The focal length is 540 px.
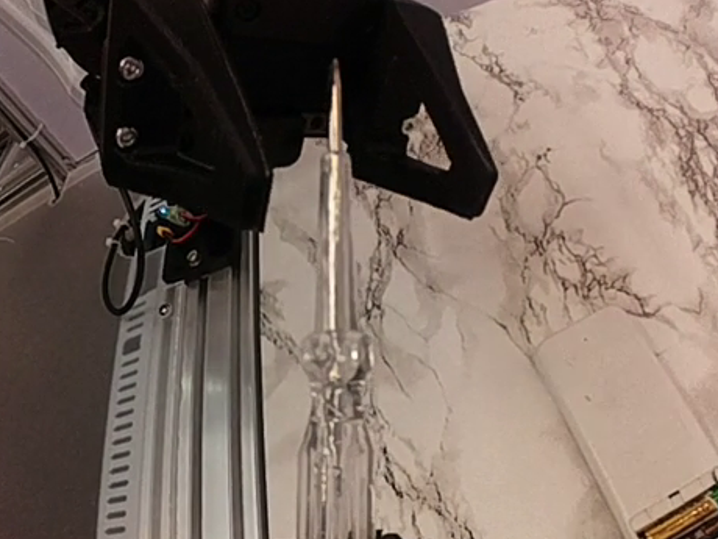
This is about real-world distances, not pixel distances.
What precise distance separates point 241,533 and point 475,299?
0.617ft

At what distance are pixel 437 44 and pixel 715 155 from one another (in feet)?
0.843

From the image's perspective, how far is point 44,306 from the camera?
475 millimetres

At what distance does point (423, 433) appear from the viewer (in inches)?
10.63

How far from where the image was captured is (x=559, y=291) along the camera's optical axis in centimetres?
29.0

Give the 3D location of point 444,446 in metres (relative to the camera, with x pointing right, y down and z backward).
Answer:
(0.044, 0.089, -0.261)

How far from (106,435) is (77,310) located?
15.4 centimetres

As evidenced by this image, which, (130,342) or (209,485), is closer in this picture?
(209,485)

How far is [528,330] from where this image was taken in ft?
0.930

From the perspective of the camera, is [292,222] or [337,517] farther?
[292,222]

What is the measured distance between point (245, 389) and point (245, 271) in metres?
0.100

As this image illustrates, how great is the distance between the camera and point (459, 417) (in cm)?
26.7

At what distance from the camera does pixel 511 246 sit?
32.0cm

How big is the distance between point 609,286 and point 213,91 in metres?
0.246

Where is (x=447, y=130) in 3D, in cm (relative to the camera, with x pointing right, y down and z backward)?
(2.4, -3.8, -14.3)

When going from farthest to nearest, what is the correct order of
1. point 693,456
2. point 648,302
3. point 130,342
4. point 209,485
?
point 130,342
point 209,485
point 648,302
point 693,456

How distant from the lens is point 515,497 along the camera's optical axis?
0.232 meters

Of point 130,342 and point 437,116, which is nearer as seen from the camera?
point 437,116

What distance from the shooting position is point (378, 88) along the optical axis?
0.171 m

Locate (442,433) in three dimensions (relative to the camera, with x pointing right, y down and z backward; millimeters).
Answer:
(44, 83, -266)

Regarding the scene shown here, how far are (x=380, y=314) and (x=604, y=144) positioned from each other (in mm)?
195

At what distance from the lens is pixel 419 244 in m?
0.347

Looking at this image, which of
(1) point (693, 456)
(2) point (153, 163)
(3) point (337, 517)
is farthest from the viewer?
(1) point (693, 456)
